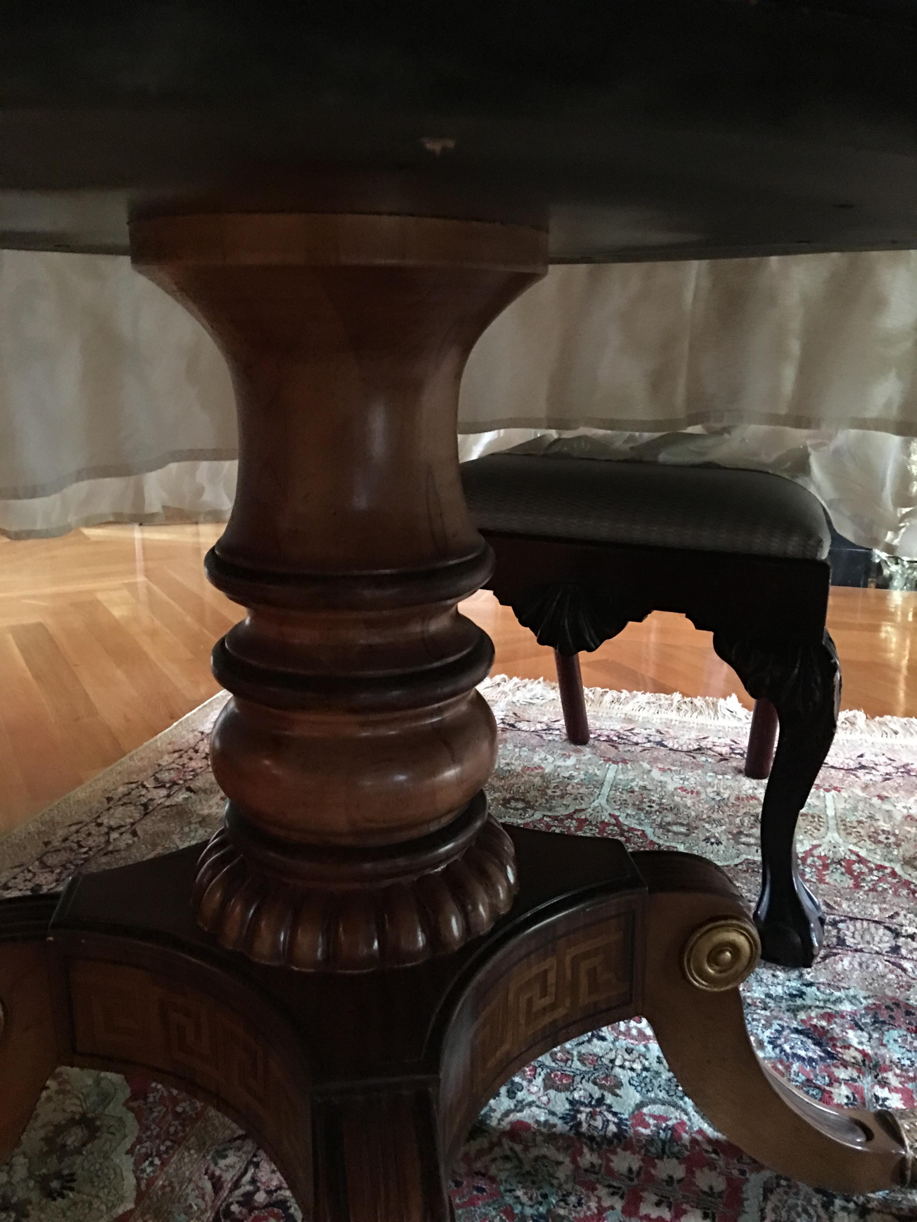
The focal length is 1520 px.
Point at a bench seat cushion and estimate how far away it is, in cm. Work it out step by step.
Position in the image: (644, 505)
Endpoints: (465, 486), (824, 523)
Size in pixels = √((824 − 465)² + (523 − 486)²) = 361 px
True size ≈ 37.3 cm
Depth = focal length × true size ÷ size in pixels = 1520 × 37.3 ÷ 361 = 157.1 cm
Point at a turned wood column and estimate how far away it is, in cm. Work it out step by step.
Position in the image: (351, 579)
Endpoints: (339, 219), (357, 964)
Size in pixels = √((357 − 339)² + (964 − 219)²) = 745 px
True size ≈ 53.8 cm
Depth = focal length × true size ÷ size in pixels = 1520 × 53.8 ÷ 745 = 109.8 cm
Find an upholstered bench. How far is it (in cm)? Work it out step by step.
Position in the image: (692, 571)
Endpoints: (564, 457), (821, 941)
Size in pixels = √((821 − 564)² + (941 − 457)²) = 548 px
True size ≈ 55.9 cm
Depth = focal length × true size ÷ size in pixels = 1520 × 55.9 ÷ 548 = 155.1 cm
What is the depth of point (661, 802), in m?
1.910
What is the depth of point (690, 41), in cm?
79.3
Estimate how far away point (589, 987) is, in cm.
121.7
